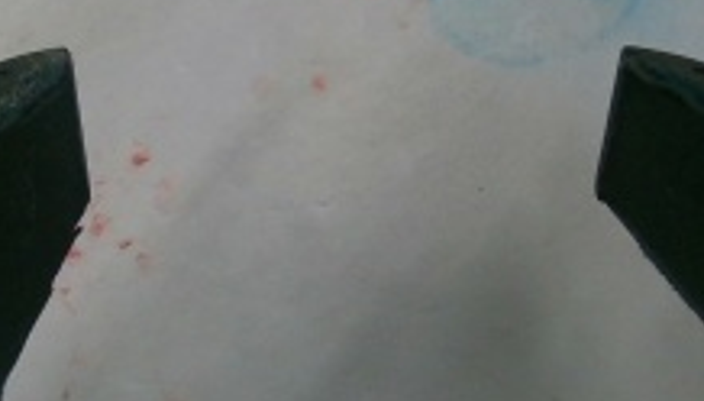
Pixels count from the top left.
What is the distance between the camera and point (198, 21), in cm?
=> approx. 17.7 cm
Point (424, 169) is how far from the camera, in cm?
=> approx. 14.4 cm
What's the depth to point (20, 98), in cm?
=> approx. 8.7 cm
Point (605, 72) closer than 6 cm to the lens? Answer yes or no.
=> no
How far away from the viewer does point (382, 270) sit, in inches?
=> approx. 5.4 in
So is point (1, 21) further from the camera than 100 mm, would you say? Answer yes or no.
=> yes
